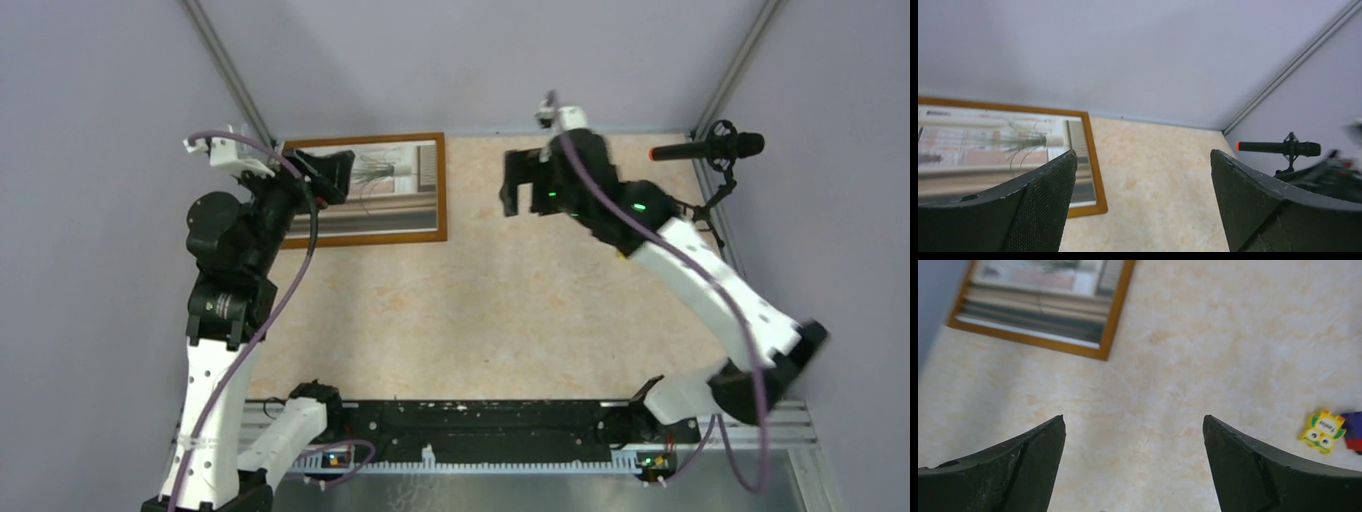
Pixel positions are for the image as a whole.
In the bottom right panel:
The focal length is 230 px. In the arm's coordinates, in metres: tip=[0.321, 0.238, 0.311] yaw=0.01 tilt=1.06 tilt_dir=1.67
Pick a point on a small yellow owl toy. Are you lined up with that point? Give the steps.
Small yellow owl toy: pixel (1322, 430)
Going straight down, the gripper lands at: (1160, 426)
Offset right in the image ≈ 0.286 m
Offset up in the image ≈ -0.008 m
Image right, in the arm's axes = (cos(yaw), sin(yaw)) = (cos(0.01), sin(0.01)) = (1.000, 0.010)
Image up, in the arm's axes = (-sin(yaw), cos(yaw)) = (-0.010, 1.000)
Move = offset right * image right + offset up * image up = 0.286 * (1.000, 0.010) + (-0.008) * (-0.010, 1.000) = (0.286, -0.005) m
New position = tip + move = (0.321, 0.238) + (0.286, -0.005) = (0.607, 0.233) m
Length of the move = sqrt(0.286^2 + (-0.005)^2) = 0.286 m
Lined up (within 0.02 m)? 0.286 >= 0.02, so no
